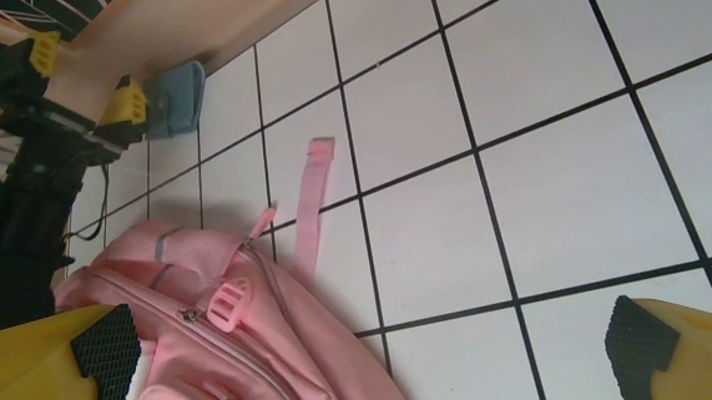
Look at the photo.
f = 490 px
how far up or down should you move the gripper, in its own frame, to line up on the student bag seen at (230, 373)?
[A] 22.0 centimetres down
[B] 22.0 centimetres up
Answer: [A]
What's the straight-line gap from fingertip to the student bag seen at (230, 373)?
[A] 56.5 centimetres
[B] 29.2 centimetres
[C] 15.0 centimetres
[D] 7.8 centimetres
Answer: [B]
